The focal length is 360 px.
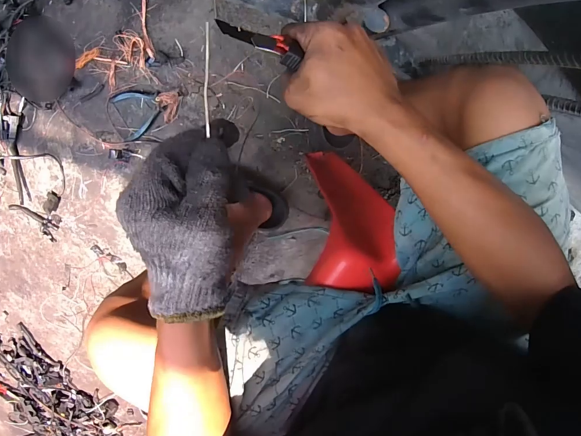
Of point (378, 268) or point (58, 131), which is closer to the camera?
point (378, 268)

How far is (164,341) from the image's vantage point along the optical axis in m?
0.254

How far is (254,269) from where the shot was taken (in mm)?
828

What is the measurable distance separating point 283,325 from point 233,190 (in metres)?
0.180

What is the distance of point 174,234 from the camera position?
218 millimetres

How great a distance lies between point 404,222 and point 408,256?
0.123 ft

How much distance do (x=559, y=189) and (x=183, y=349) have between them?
0.364 meters

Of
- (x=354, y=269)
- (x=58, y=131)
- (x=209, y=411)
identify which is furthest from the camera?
(x=58, y=131)

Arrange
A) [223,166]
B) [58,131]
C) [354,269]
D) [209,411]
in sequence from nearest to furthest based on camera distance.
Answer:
[223,166], [209,411], [354,269], [58,131]

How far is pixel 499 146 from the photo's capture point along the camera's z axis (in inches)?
10.65

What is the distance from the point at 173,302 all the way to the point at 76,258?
0.707m

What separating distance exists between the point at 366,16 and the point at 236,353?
0.342 meters

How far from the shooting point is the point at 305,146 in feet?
2.457

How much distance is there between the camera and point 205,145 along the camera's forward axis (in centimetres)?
23.3

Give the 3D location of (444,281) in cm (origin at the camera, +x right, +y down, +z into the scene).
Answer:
(15.4, 6.2, 33.0)

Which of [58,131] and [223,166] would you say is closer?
[223,166]

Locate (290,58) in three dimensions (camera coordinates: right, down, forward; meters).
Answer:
(-0.001, -0.119, 0.249)

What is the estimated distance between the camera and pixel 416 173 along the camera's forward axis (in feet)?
0.813

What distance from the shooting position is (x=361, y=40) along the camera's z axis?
0.794ft

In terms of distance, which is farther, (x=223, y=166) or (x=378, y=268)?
(x=378, y=268)

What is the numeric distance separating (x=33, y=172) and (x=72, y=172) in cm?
11.7

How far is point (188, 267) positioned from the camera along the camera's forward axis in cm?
22.7

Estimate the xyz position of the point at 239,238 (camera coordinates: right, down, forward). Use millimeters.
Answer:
(-89, 34, 618)
